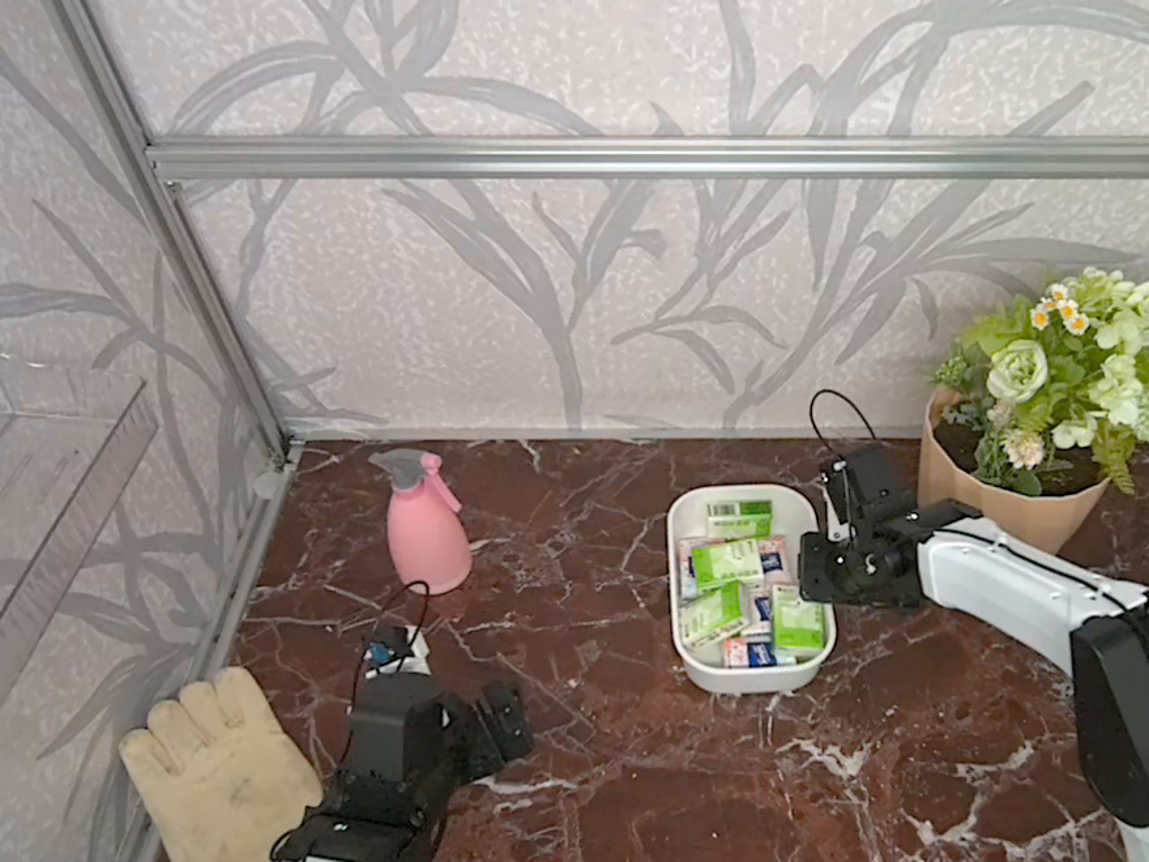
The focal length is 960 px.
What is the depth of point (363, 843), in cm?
62.2
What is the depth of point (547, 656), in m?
1.021
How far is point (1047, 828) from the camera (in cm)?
90.4
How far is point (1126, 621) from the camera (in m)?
0.579
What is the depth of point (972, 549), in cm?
70.3
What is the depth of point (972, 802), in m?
0.922
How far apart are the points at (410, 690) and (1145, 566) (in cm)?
83.5
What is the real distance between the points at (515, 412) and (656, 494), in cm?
22.7
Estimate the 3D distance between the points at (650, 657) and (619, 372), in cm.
38.0
